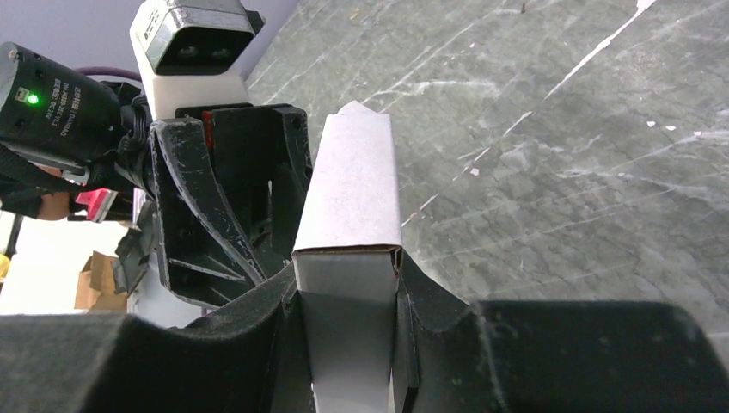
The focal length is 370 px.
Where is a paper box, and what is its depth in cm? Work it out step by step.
Pixel: (347, 249)
Edge pixels: (293, 255), (400, 260)
Span in pixels = sqrt((400 - 293)**2 + (260 - 255)**2) = 107 px
Physical span ~ 2.6 cm
Depth = focal length * physical span / span in pixels = 370 * 2.6 / 107 = 9.0 cm
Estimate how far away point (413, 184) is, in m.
0.357
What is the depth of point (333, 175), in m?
0.109
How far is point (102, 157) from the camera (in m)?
0.245
